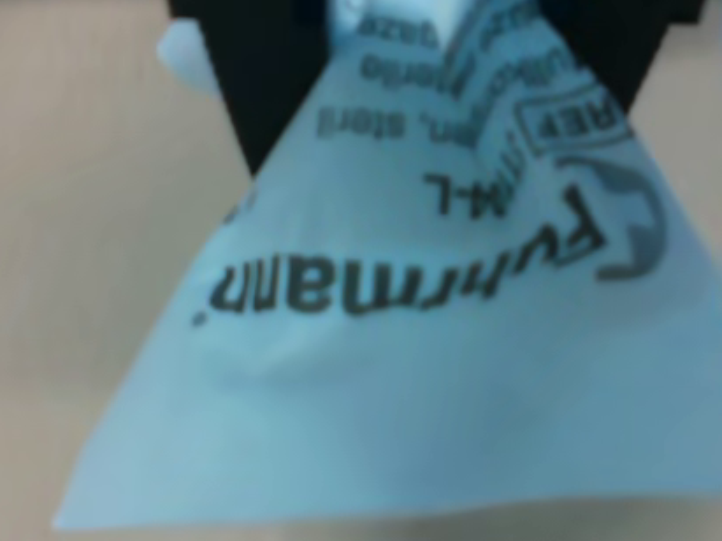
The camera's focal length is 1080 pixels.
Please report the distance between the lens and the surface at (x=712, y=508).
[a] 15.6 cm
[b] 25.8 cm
[a] 15.6 cm
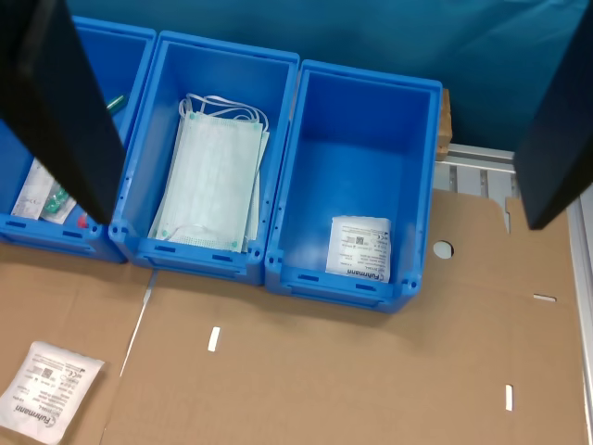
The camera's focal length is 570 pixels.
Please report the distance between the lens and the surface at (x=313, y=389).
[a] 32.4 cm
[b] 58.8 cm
[b] 58.8 cm
